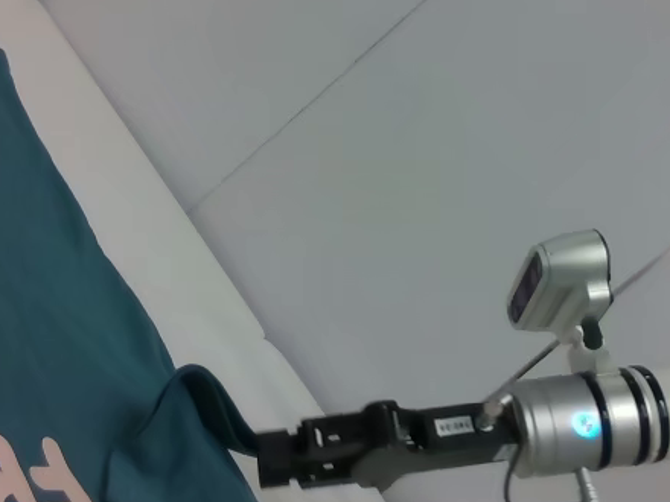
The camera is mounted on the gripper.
Question: closer one? the spot at x=573, y=12 / the spot at x=175, y=61
Answer: the spot at x=573, y=12

Question: What's the camera's distance to the spot at x=66, y=312, in cm?
Answer: 54.8 centimeters

Question: Please give distance of the spot at x=175, y=61 from the spot at x=609, y=79. In cm, please.
Answer: 49.6 centimeters

Question: If I'm looking through this camera, how far away is the spot at x=544, y=361, in cm?
Answer: 87.0 centimeters

